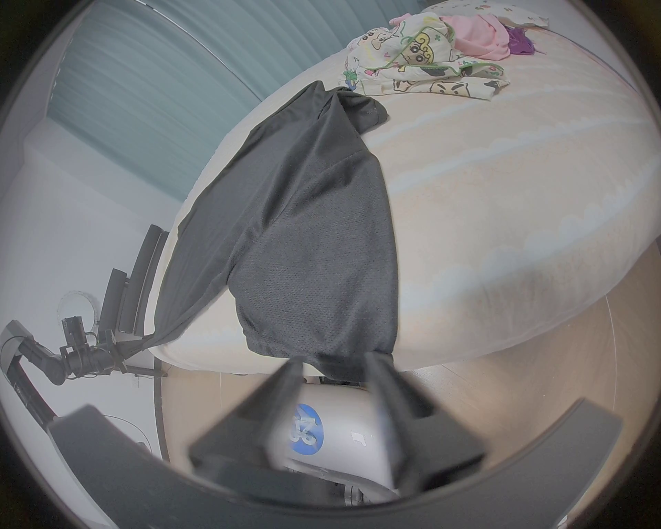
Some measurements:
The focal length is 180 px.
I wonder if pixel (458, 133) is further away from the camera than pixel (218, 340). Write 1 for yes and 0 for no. 0
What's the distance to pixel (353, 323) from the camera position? Around 0.121 m
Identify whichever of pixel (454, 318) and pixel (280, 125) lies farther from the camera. Pixel (280, 125)
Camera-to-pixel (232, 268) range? Around 0.170 m
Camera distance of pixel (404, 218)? Around 0.108 m
